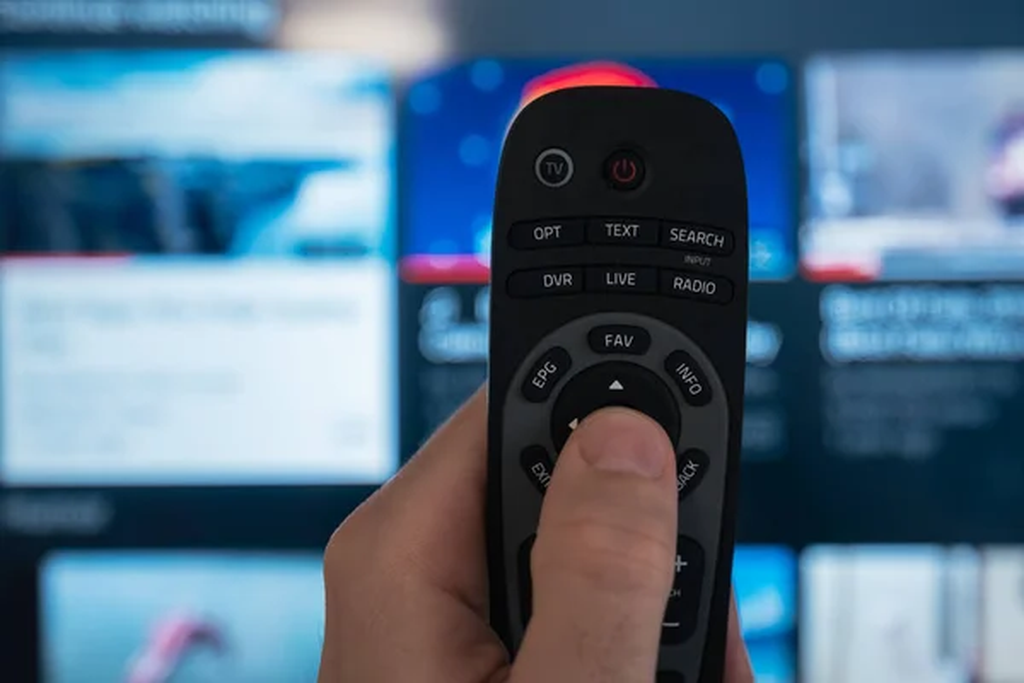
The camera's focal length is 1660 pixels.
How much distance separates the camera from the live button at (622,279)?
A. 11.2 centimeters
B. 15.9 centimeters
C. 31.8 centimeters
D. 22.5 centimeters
C
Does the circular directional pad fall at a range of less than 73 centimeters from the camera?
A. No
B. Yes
B
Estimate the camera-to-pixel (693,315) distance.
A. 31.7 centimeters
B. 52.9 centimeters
A
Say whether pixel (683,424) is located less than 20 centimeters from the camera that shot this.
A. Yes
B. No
B
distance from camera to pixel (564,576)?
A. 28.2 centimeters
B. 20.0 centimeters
A
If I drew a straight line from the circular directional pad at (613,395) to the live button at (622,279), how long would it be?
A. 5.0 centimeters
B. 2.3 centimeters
B
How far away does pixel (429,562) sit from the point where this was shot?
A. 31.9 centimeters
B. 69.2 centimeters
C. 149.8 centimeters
A
